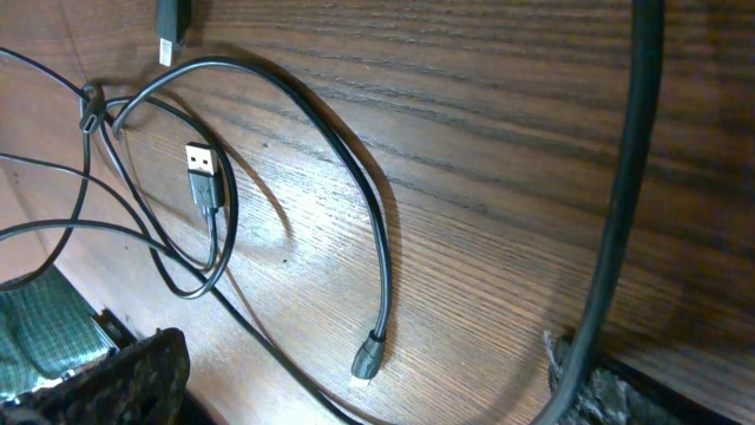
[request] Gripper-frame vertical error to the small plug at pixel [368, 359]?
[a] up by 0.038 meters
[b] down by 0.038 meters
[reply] b
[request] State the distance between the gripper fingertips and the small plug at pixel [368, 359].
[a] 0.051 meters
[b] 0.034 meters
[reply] a
